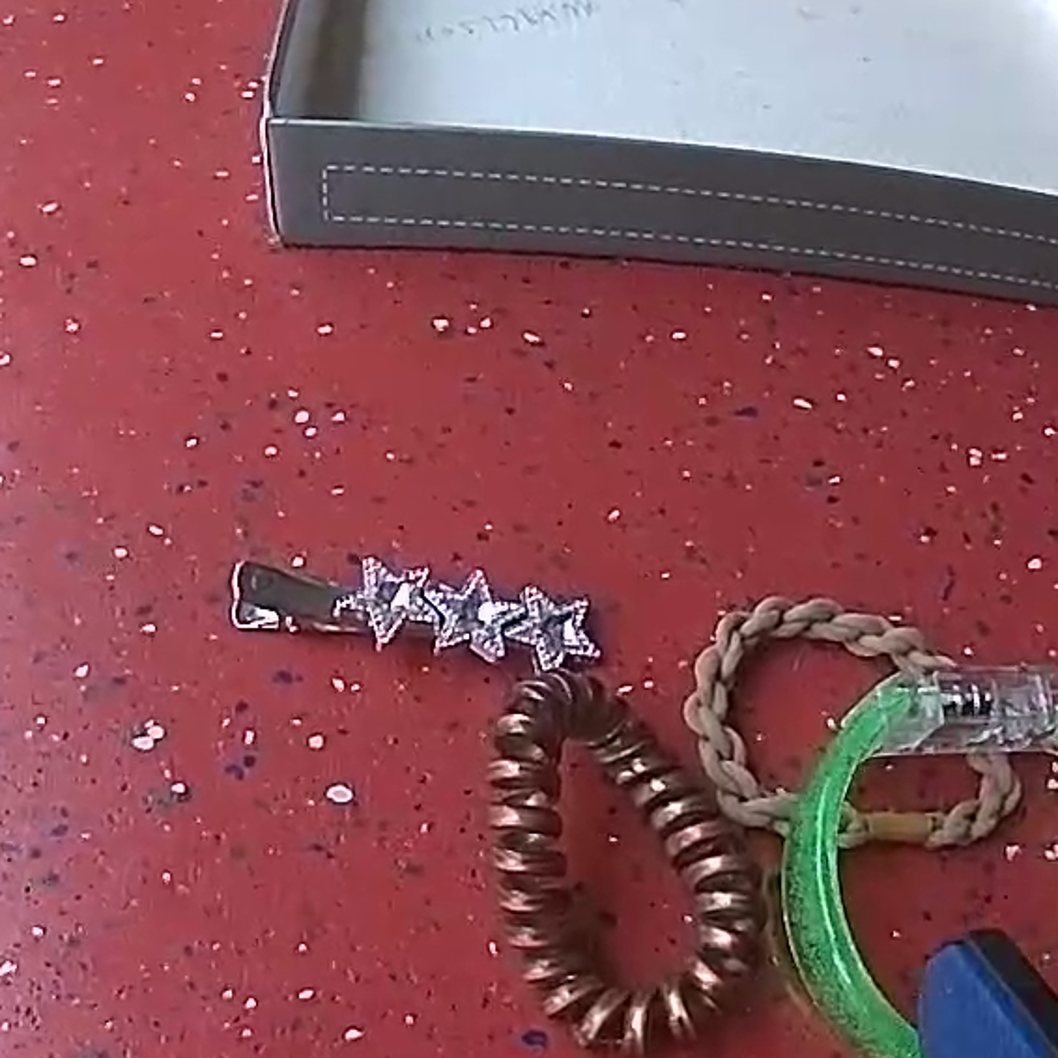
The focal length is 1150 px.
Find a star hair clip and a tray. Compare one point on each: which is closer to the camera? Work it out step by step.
Star hair clip: at (391, 600), depth ≈ 19.4 cm
Tray: at (535, 43), depth ≈ 30.8 cm
Depths: 19.4 < 30.8
Closer: star hair clip
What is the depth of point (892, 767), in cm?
18.9
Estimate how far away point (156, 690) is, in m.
0.19
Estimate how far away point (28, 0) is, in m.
0.34
